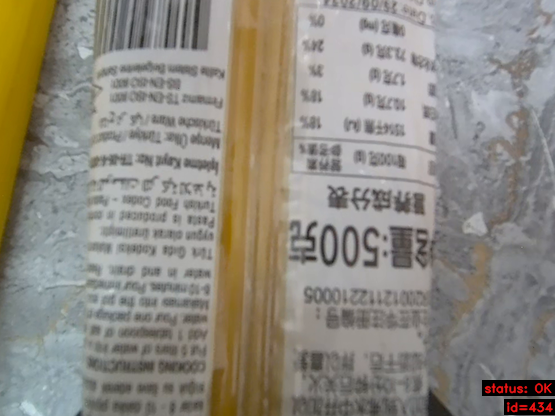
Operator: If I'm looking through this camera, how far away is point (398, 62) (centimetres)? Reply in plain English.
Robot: Depth: 7.0 cm.
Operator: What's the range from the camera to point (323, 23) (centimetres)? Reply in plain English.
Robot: 6.7 cm from the camera.
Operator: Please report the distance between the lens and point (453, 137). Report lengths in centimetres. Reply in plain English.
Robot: Point (453, 137) sits about 10.6 cm away.
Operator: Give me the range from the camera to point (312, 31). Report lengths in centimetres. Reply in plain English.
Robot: Around 6.7 cm.
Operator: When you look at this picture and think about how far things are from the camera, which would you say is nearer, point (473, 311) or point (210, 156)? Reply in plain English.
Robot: Point (210, 156) is nearer the lens.
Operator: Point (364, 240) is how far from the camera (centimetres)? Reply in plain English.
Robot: That's 6.4 cm.
